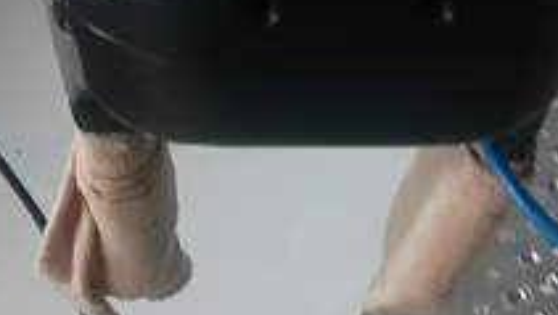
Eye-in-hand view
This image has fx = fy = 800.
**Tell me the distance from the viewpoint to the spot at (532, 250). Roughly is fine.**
37cm

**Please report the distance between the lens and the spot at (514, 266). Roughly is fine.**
37cm

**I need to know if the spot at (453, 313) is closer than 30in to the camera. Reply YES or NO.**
YES

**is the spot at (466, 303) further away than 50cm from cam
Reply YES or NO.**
NO

